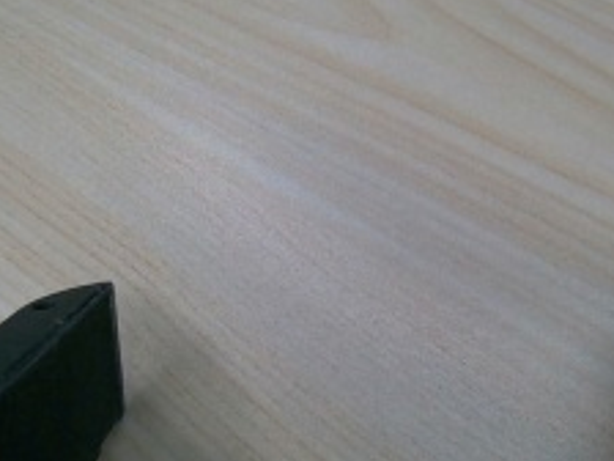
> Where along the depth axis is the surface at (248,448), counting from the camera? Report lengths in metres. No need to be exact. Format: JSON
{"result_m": 0.09}
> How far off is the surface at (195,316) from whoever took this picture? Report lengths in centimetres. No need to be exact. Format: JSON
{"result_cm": 11}
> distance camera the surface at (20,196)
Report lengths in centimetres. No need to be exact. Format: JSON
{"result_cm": 12}
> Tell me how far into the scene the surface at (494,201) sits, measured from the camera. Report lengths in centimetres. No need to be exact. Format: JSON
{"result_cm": 12}
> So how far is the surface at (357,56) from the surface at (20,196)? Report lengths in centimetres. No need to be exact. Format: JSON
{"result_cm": 8}
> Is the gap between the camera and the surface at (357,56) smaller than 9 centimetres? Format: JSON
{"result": false}
